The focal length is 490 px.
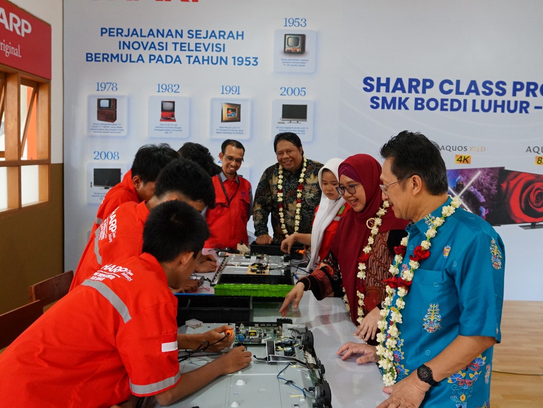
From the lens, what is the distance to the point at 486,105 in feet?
17.7

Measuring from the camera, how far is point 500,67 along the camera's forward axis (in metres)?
5.35

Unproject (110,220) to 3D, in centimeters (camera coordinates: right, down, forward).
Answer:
(-65, 7, 197)

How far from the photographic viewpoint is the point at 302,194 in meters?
3.80

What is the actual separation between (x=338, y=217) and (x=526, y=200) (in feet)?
11.4

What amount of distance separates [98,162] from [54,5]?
5.44 ft

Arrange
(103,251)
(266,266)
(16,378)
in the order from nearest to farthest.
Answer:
(16,378) → (103,251) → (266,266)

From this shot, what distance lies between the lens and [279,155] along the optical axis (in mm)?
3803

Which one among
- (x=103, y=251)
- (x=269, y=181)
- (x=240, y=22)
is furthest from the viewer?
(x=240, y=22)

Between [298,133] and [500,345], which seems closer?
[500,345]

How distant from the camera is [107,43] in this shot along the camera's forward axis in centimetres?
527

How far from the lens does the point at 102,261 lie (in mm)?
1842

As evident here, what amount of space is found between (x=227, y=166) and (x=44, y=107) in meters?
2.36

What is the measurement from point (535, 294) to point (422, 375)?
494 centimetres

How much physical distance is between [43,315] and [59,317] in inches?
3.3

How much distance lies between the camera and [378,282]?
80.6 inches

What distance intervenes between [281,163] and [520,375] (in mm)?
2340

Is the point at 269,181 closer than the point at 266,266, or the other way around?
the point at 266,266

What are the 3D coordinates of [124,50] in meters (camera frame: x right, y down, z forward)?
(-1.59, -1.66, 5.28)

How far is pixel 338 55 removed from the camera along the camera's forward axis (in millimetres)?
5328

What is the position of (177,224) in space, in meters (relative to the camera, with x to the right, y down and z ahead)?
(-0.29, 0.06, 1.51)

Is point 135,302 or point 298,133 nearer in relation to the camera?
point 135,302

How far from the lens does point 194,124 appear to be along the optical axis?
536 cm
